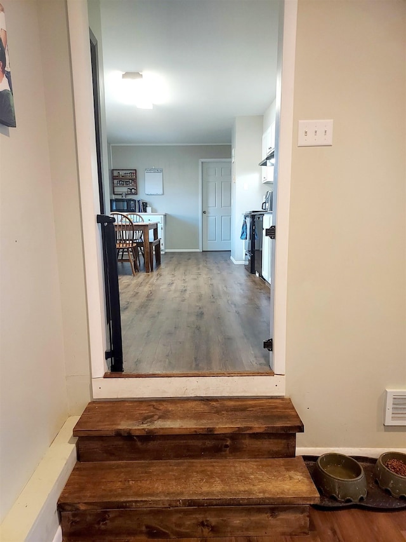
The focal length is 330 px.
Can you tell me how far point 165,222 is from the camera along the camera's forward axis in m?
7.64

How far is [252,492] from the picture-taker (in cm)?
124

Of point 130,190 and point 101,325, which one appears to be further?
point 130,190

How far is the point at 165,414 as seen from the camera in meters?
1.47

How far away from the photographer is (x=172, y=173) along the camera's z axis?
295 inches

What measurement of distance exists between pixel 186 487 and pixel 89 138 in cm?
145

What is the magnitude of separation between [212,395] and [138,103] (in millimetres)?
3934

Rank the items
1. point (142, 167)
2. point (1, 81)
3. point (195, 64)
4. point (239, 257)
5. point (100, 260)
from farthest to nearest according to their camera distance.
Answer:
point (142, 167) > point (239, 257) > point (195, 64) > point (100, 260) > point (1, 81)

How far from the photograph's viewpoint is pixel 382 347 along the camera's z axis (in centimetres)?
153

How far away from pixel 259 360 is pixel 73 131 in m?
1.47

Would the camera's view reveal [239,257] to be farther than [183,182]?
No

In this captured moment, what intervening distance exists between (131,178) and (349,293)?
22.2 feet

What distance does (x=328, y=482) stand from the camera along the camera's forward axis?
1.35m

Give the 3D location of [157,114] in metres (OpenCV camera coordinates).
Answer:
(-0.70, -2.39, 5.03)

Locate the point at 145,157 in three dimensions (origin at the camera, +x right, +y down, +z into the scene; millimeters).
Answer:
(-1294, -2560, 7449)

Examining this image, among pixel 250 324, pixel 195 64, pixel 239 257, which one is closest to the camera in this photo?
pixel 250 324

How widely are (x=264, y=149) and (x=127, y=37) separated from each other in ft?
8.72

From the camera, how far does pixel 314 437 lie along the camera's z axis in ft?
5.21

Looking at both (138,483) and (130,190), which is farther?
(130,190)

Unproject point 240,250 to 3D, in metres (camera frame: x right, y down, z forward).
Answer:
(0.66, -0.36, 5.74)

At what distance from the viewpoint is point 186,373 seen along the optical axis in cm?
159

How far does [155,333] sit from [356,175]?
1.65 metres

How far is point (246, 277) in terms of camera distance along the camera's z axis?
4523 mm
